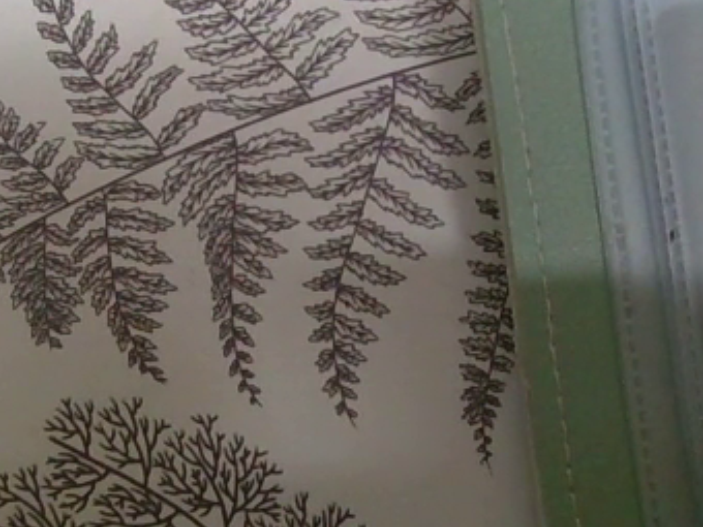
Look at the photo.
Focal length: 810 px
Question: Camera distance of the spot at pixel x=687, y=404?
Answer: about 3.9 inches

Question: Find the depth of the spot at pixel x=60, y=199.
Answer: about 4.3 inches

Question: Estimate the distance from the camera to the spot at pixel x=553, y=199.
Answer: about 3.8 inches

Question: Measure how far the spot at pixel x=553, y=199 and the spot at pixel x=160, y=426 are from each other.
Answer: about 2.3 inches

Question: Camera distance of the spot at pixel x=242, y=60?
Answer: about 4.3 inches

